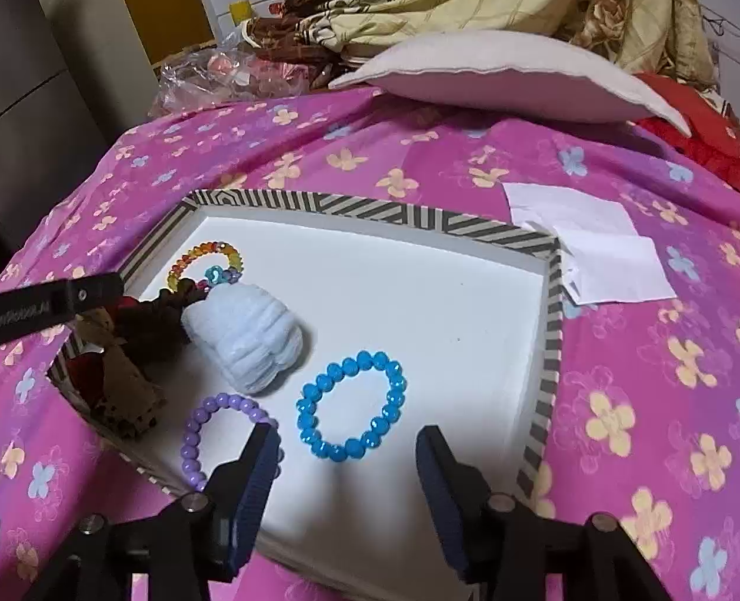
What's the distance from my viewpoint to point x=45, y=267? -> Around 38 centimeters.
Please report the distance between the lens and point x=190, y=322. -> Around 21 centimeters.
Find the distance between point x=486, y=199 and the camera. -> Around 31 centimeters.
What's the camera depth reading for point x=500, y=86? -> Around 33 centimeters.
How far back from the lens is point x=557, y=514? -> Around 14 centimeters.
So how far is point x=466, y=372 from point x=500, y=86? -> Around 32 centimeters.
